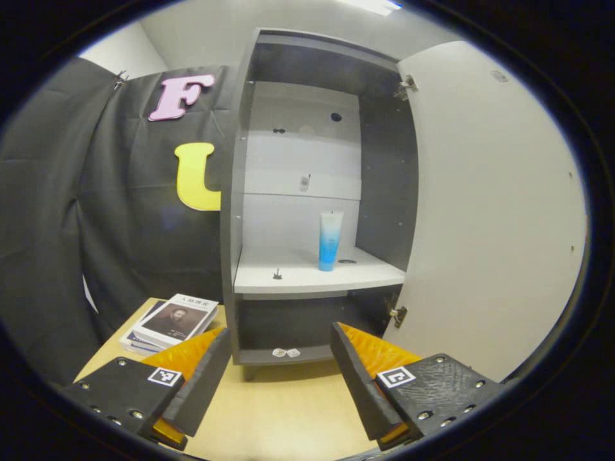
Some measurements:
(1) Estimate how far the surface at x=325, y=258 lies from the surface at x=333, y=154 in the physical scene. A rough figure will do.
Solution: 0.41 metres
(2) depth from camera for the surface at x=333, y=154
A rough figure will do.
Solution: 0.64 metres
(3) Give the depth of the surface at x=258, y=131 relative to the camera. A rough figure will do.
Solution: 0.57 metres
(4) The surface at x=325, y=258 — depth? A rough figure will do.
Solution: 0.43 metres
(5) which is deeper the surface at x=271, y=347 or the surface at x=230, y=148
Solution: the surface at x=271, y=347
(6) how far away is the surface at x=241, y=247 from the camera in this shot
A rough figure will do.
Solution: 0.52 metres
(7) Along the viewing direction, how far away is the surface at x=407, y=175? A rough figure will do.
Solution: 0.44 metres
